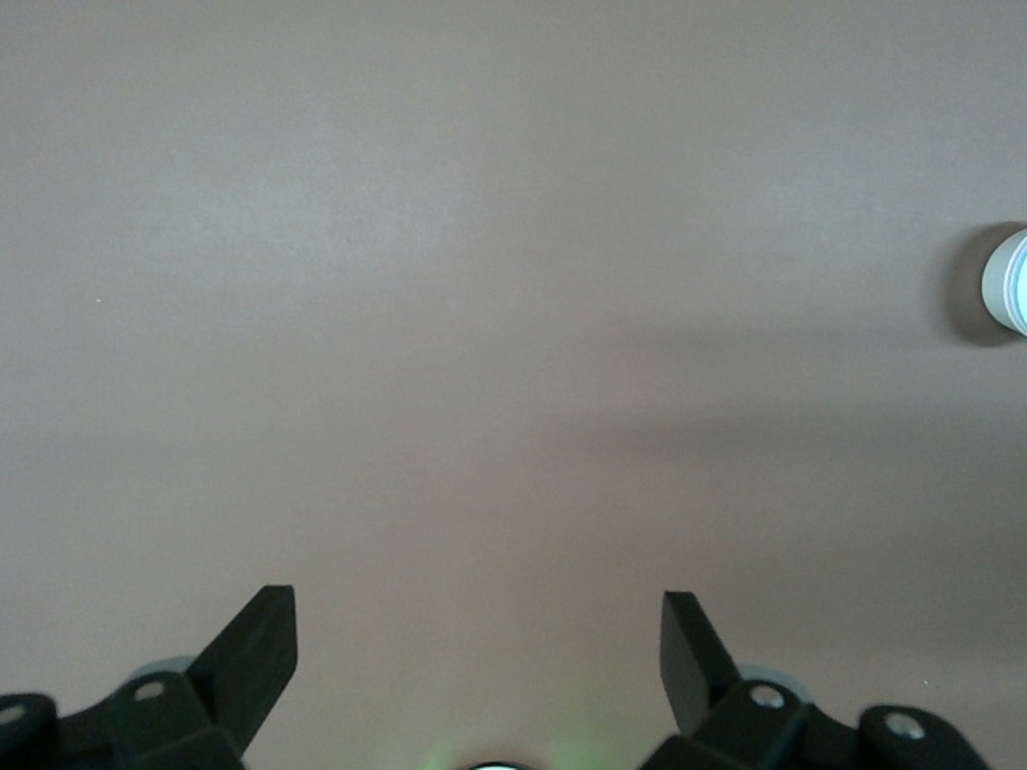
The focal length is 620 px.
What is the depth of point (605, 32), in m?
0.556
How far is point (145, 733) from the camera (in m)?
0.097
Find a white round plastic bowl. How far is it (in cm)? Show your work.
Location: (1003, 284)
Edge pixels: (1004, 241), (1004, 324)
Size in pixels = 324 - 241 = 83 px
True size ≈ 7.7 cm
Depth = focal length · true size / size in pixels = 620 · 7.7 / 83 = 57.5 cm
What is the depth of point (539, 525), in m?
0.635
